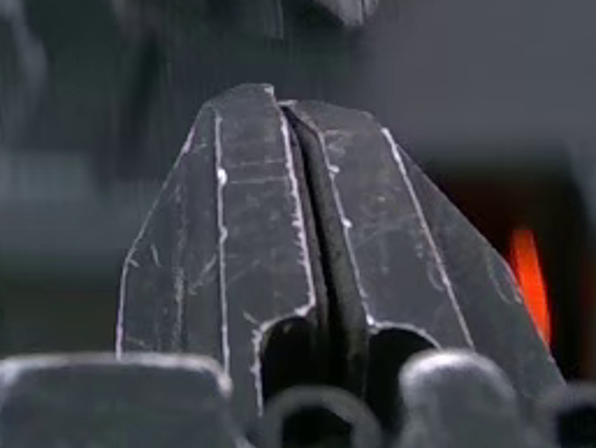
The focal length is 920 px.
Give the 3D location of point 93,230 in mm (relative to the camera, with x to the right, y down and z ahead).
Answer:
(-29, 1, 129)

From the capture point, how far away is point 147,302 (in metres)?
0.06

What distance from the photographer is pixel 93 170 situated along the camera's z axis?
5.21 inches

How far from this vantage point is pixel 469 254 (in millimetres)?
66

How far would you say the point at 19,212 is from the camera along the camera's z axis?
13.1 cm

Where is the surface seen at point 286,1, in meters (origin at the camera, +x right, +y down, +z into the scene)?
(-0.002, -0.035, 0.141)

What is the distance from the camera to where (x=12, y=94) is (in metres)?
0.14

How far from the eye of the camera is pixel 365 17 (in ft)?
0.47

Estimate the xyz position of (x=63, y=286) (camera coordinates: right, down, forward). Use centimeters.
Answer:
(-3.4, 0.9, 13.2)

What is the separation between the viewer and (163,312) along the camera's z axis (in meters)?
0.06

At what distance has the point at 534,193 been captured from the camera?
107 mm

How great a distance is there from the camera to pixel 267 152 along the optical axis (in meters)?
0.07
